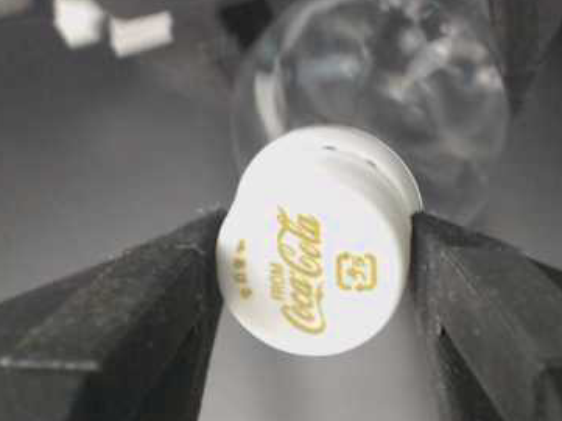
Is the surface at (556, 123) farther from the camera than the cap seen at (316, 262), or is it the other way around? The surface at (556, 123) is the farther one.
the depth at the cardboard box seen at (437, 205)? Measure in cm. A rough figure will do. I'd need a view that shows the cardboard box, and this one doesn't.
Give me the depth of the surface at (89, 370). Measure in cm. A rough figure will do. Around 9 centimetres.
